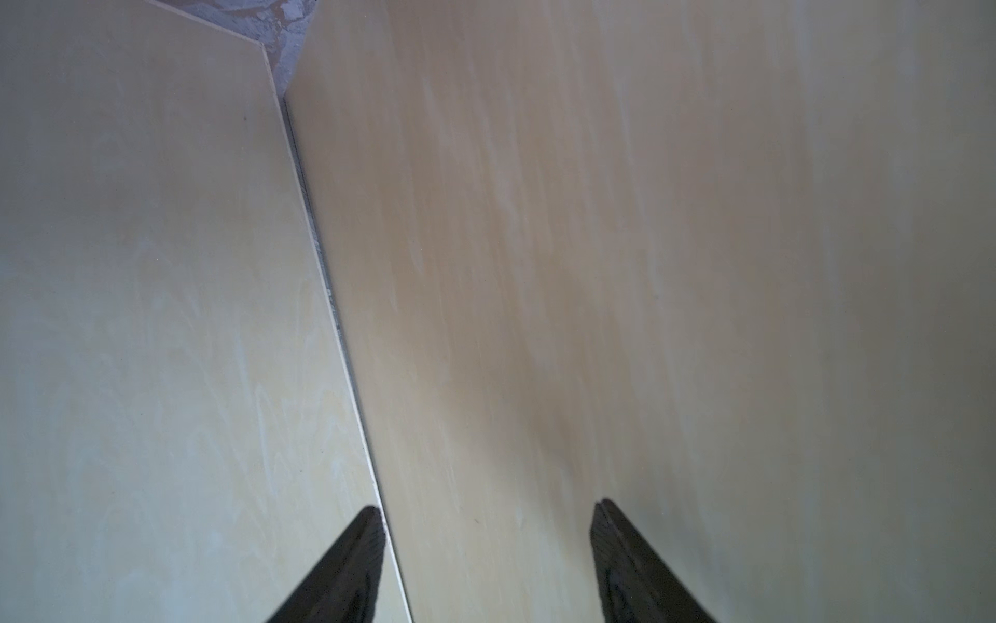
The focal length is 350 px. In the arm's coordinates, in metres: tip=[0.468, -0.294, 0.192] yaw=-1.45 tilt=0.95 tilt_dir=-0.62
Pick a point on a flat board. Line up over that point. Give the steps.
Flat board: pixel (135, 323)
Spot straight below the gripper: (284, 436)
Offset right in the image ≈ -0.084 m
Offset up in the image ≈ 0.069 m
Image right, in the arm's axes = (cos(yaw), sin(yaw)) = (cos(-1.45), sin(-1.45)) = (0.121, -0.993)
Image up, in the arm's axes = (-sin(yaw), cos(yaw)) = (0.993, 0.121)
Move = offset right × image right + offset up × image up = -0.084 × (0.121, -0.993) + 0.069 × (0.993, 0.121) = (0.058, 0.092) m
Goal = tip + move = (0.468, -0.294) + (0.058, 0.092) = (0.526, -0.202) m
Length of the move = √(0.058² + 0.092²) = 0.109 m
Lined up before the move (within 0.02 m)? 0.109 ≥ 0.02, so no
